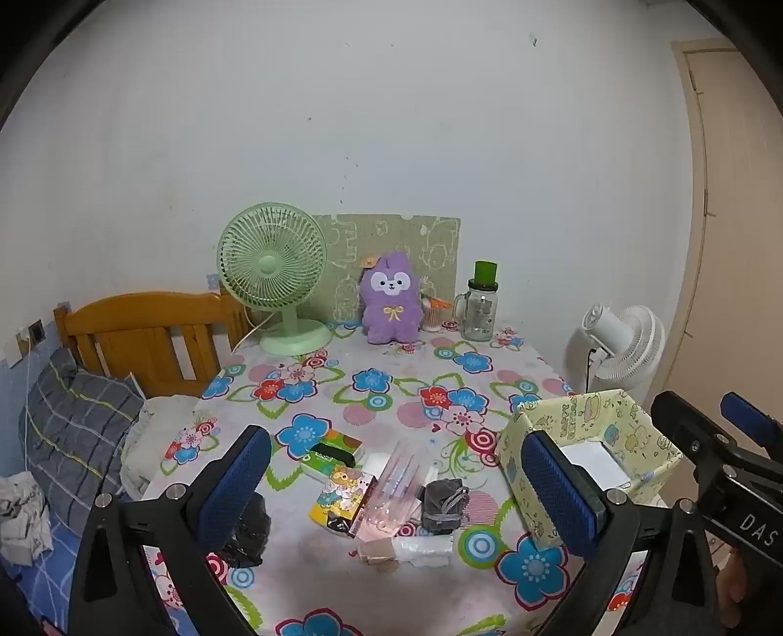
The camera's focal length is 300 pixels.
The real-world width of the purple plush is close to 13 centimeters.
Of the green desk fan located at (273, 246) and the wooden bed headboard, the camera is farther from the wooden bed headboard.
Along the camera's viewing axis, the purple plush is 68 centimeters out.
